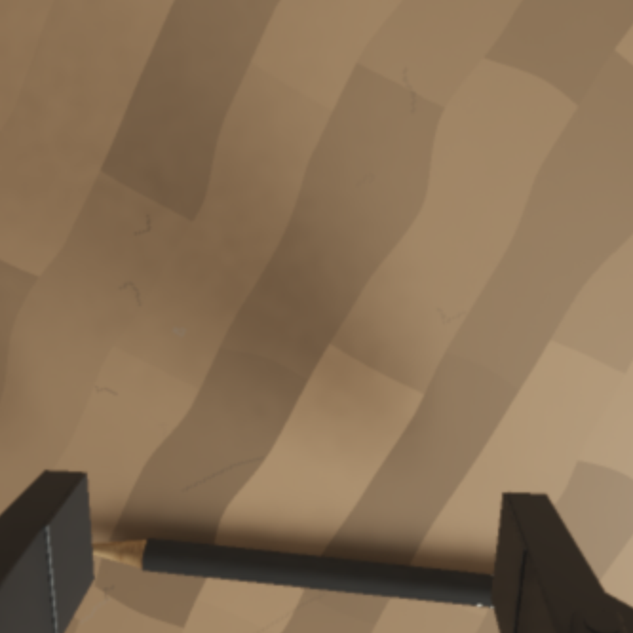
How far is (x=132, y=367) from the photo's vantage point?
0.155m

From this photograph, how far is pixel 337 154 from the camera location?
5.53 inches

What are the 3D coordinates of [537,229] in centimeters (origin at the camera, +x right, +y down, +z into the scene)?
(4.5, -1.8, 14.2)

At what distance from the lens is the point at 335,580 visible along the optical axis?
158mm

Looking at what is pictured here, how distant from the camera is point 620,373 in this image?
0.491 feet

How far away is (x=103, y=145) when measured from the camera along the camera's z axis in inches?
5.61

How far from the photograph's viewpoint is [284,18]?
134 millimetres

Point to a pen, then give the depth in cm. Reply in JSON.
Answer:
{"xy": [303, 571], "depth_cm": 15.8}

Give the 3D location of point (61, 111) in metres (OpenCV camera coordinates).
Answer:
(-0.051, -0.041, 0.141)

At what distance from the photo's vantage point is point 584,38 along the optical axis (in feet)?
0.434

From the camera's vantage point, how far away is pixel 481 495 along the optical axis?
159 millimetres
